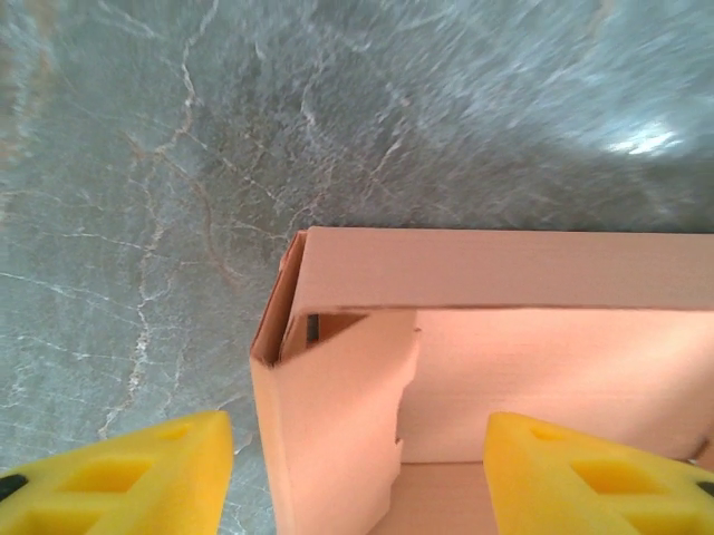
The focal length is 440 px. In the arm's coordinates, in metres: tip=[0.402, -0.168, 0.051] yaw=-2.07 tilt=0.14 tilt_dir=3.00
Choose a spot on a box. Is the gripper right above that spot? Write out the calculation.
Box: pixel (397, 334)
Spot straight below the gripper: (356, 416)
Error right in the image ≈ 0.010 m
Error up in the image ≈ 0.015 m
Image right, in the arm's axes = (cos(yaw), sin(yaw)) = (cos(-2.07), sin(-2.07)) = (-0.479, -0.878)
Image up, in the arm's axes = (-sin(yaw), cos(yaw)) = (0.878, -0.479)
Move = error right × image right + error up × image up = 0.010 × (-0.479, -0.878) + 0.015 × (0.878, -0.479) = (0.008, -0.016) m
New position = tip + move = (0.402, -0.168) + (0.008, -0.016) = (0.410, -0.184) m
Length of the move = √(0.008² + (-0.016)²) = 0.018 m
Lined up (within 0.02 m)? 0.018 < 0.02, so yes
